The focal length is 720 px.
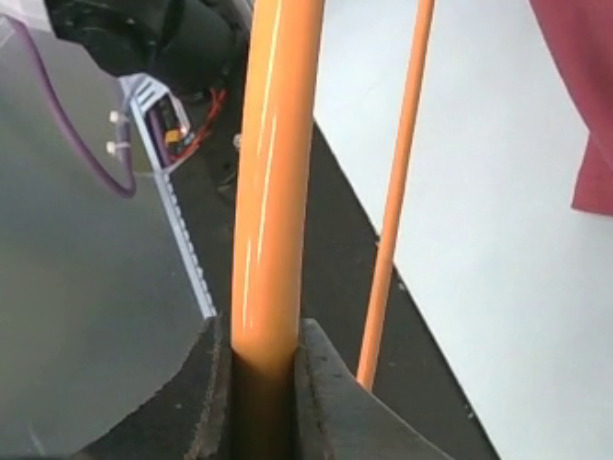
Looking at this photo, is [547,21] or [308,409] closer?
[308,409]

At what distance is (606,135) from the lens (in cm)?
32.5

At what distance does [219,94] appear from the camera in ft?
1.669

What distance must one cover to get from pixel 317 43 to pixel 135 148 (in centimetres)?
47.0

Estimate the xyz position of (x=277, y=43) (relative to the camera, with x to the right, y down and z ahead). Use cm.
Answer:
(-0.5, -3.0, 11.5)

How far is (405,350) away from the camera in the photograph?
15.17 inches

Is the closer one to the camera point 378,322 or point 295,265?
point 295,265

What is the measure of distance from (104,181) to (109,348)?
0.457ft

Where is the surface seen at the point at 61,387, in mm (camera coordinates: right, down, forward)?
(-186, 120, 536)

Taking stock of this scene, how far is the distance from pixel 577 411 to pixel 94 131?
43.9 cm

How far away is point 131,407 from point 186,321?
0.240 feet

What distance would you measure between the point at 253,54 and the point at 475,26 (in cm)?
33.0

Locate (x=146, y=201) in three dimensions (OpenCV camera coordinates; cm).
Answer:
(-12.1, -2.1, 53.8)

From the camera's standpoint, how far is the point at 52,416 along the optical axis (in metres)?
0.532

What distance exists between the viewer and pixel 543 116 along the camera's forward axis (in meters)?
0.380

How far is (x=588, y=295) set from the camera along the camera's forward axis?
13.48 inches

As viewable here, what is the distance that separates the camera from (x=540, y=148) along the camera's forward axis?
376 millimetres

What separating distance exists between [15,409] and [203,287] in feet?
0.690

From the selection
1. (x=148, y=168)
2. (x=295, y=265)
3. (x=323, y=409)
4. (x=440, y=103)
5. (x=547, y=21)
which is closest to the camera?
(x=323, y=409)

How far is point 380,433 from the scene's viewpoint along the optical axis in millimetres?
87

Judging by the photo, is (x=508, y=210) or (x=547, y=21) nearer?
(x=547, y=21)

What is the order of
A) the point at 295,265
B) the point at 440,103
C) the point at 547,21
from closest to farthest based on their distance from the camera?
the point at 295,265, the point at 547,21, the point at 440,103

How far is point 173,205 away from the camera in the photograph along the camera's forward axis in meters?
0.517
